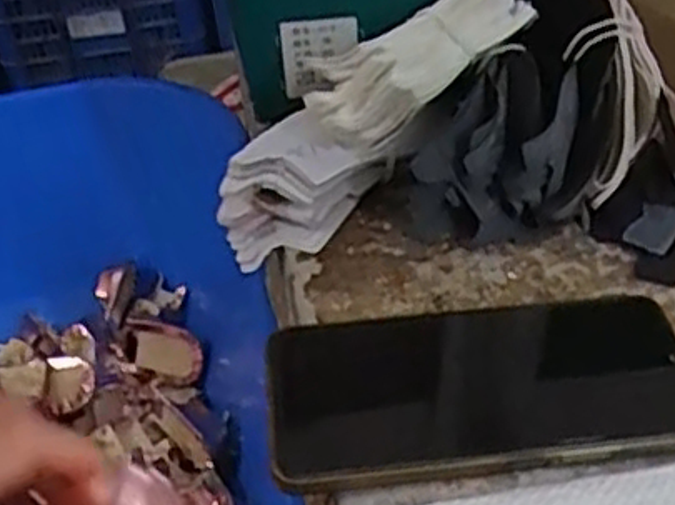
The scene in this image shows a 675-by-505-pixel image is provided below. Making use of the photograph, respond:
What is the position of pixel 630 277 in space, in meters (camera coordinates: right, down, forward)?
(0.132, 0.011, 0.430)

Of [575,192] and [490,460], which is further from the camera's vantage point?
[575,192]

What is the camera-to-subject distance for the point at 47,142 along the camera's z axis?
737mm

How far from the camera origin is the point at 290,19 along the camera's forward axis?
0.50 metres

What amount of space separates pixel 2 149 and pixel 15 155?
0.036 feet

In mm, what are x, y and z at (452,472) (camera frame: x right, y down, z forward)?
(41, 78, 345)

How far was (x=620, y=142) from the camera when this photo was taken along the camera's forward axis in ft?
1.45

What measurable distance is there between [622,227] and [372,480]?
0.18m

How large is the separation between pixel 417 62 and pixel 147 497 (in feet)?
0.76

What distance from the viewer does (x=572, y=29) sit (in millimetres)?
462

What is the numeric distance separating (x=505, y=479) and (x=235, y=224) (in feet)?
0.61

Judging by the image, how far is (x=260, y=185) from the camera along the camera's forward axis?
454mm

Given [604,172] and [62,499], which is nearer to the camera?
[62,499]

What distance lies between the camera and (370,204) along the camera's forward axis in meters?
0.48

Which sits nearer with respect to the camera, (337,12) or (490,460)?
(490,460)

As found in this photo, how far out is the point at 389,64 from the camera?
1.438 ft

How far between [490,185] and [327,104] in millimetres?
84

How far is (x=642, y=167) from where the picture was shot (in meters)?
0.45

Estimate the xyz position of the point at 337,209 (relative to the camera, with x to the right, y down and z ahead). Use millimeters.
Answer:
(0, -21, 469)

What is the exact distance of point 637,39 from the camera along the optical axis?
0.46 m

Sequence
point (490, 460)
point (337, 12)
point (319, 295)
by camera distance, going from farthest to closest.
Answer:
point (337, 12)
point (319, 295)
point (490, 460)

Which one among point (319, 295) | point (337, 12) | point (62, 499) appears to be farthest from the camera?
point (337, 12)

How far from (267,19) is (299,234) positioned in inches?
4.95
